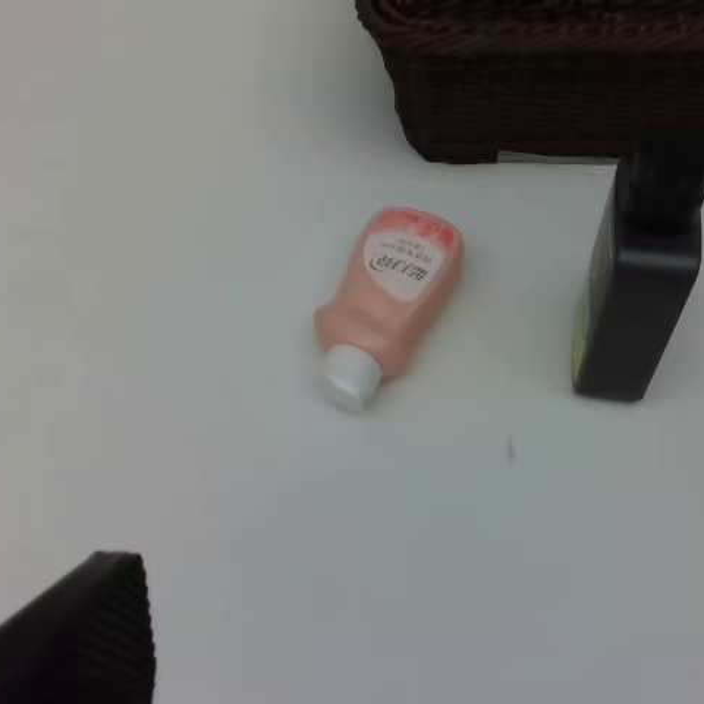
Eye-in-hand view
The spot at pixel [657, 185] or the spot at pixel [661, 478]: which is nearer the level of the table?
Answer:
the spot at pixel [661, 478]
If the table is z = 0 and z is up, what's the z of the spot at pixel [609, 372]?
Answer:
0.029 meters
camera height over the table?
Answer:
0.365 meters
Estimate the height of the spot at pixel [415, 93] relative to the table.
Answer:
0.054 meters
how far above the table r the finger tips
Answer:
0.246 meters
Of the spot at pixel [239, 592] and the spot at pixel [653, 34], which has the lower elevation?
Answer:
the spot at pixel [239, 592]
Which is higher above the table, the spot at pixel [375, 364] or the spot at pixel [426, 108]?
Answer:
the spot at pixel [426, 108]
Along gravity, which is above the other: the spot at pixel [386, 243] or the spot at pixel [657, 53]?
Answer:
the spot at pixel [657, 53]
